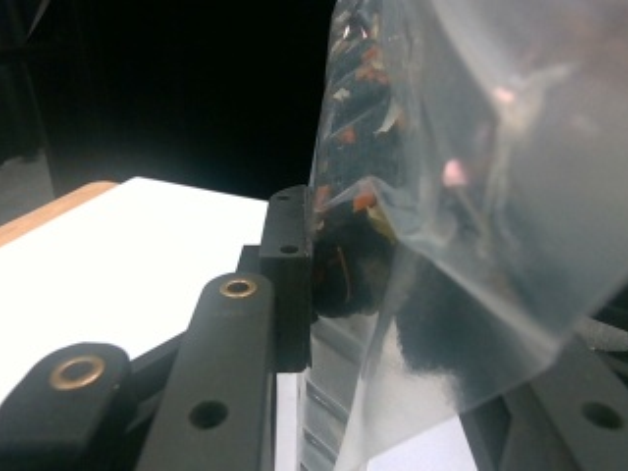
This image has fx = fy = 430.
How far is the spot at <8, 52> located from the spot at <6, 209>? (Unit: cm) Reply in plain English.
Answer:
Straight-line distance, the spot at <8, 52> to the spot at <6, 209>: 97.1 cm.
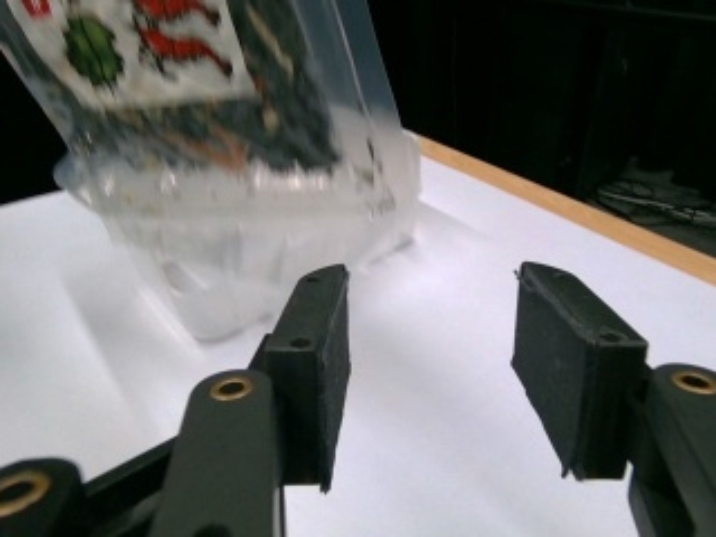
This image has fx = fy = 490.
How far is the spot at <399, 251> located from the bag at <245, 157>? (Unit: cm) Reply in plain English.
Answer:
Straight-line distance, the spot at <399, 251> to the bag at <245, 157>: 24.2 cm.
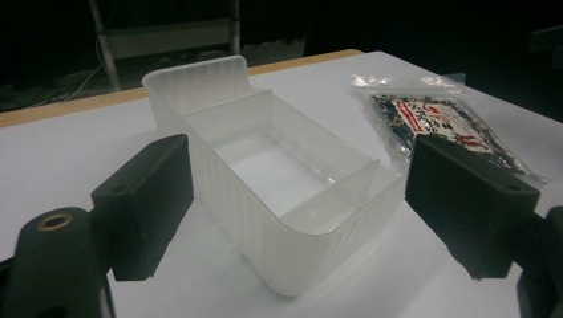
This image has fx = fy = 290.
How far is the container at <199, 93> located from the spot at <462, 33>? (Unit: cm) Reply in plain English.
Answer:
Straight-line distance, the container at <199, 93> to the spot at <462, 33>: 90.5 cm.
